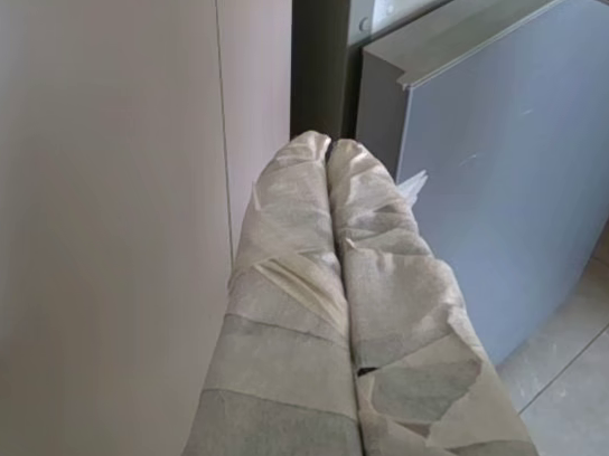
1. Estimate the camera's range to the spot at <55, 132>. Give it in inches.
17 in
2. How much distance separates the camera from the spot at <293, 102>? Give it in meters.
0.62 m
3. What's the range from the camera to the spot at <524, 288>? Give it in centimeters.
109 cm
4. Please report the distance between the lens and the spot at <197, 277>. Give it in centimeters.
63 cm
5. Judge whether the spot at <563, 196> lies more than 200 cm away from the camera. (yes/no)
no
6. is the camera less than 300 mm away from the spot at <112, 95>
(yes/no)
no
